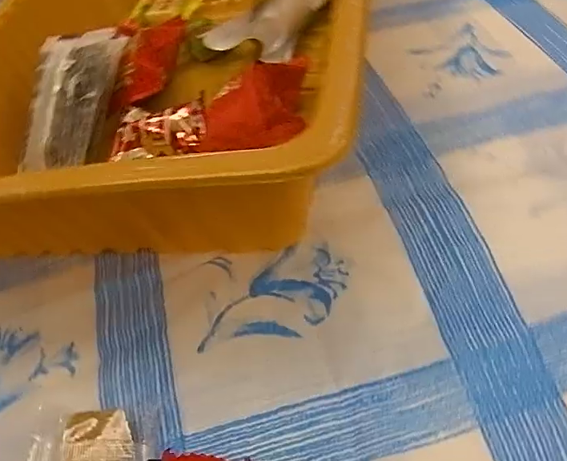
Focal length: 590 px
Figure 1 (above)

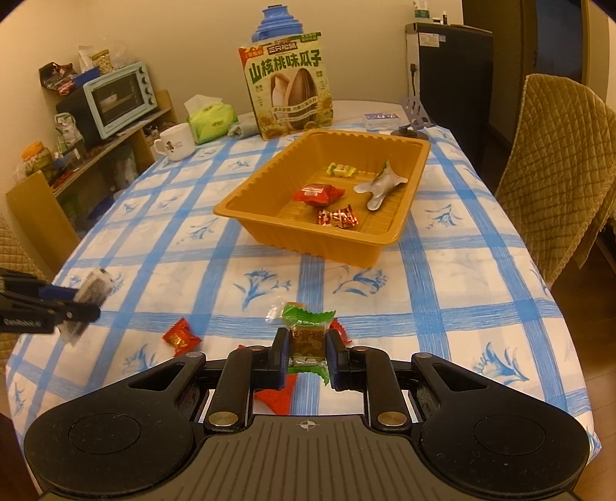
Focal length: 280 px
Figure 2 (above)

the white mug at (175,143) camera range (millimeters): 632
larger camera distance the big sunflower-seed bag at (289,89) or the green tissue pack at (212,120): green tissue pack
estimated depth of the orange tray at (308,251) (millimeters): 335
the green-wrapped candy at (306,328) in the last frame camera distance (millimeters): 137
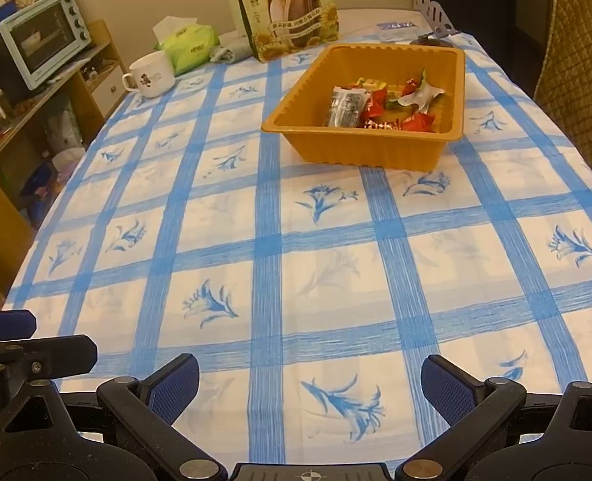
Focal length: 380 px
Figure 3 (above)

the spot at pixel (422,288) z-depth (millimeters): 311
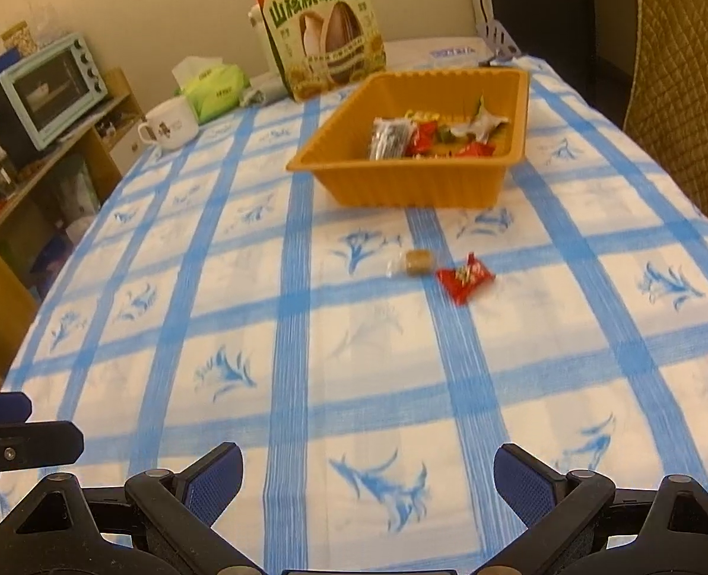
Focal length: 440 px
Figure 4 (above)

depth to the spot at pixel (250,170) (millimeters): 583
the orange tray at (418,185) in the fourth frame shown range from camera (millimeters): 393
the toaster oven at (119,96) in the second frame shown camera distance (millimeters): 999
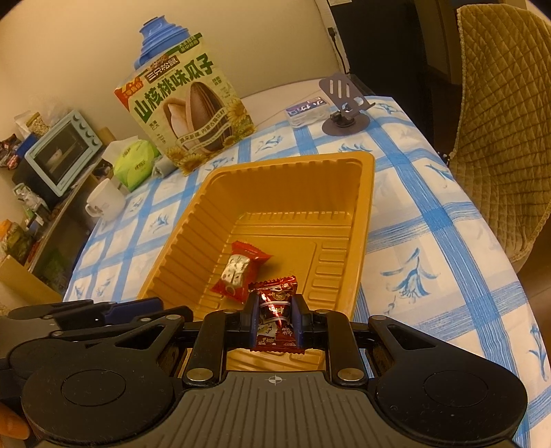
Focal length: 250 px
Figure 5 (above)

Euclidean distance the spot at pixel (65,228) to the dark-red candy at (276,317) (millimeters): 1573
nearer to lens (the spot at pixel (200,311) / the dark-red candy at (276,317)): dark-red candy at (276,317)
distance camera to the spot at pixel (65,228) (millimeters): 1125
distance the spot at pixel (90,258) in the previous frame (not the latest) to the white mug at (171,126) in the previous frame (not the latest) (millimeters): 307
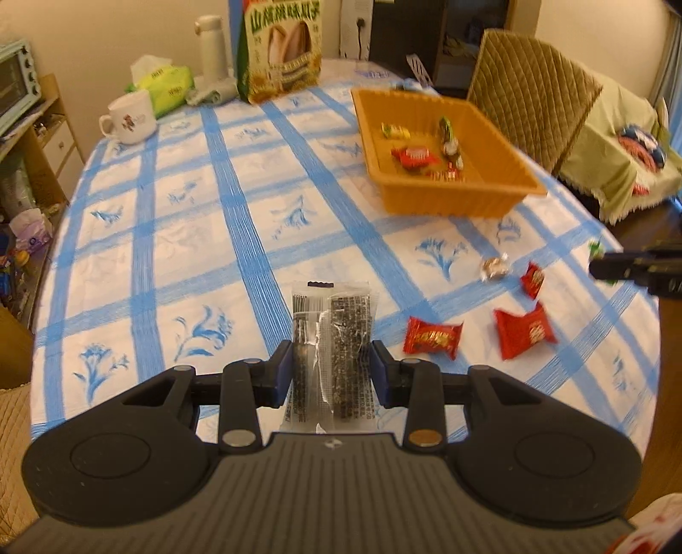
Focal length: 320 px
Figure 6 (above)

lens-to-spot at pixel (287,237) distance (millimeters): 328
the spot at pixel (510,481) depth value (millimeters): 42
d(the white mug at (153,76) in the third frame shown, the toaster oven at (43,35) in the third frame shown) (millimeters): 852
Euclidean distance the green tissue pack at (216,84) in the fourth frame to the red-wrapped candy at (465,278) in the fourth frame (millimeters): 736
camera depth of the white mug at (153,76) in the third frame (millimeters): 708
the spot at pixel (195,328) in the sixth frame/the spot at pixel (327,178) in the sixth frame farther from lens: spot at pixel (327,178) in the sixth frame
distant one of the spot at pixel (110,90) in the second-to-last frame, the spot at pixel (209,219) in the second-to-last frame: spot at pixel (110,90) in the second-to-last frame
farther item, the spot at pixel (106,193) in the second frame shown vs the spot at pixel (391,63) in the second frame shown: spot at pixel (106,193) in the second frame shown
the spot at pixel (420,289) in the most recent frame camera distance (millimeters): 291
